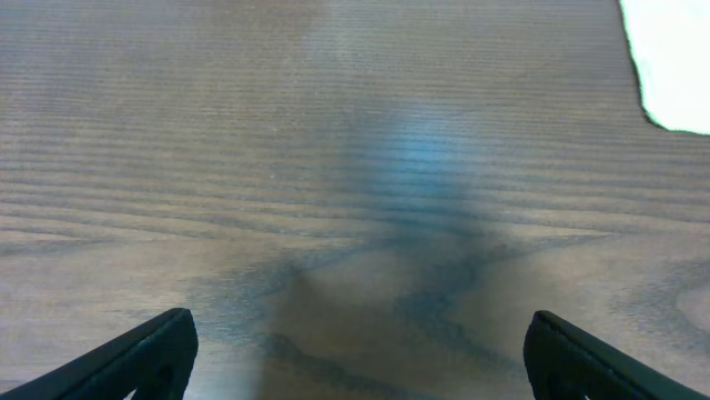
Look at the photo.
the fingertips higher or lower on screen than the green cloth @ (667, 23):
lower
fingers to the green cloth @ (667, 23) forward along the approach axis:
8.2 in
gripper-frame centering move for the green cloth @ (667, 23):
8.6 in right and 2.9 in up
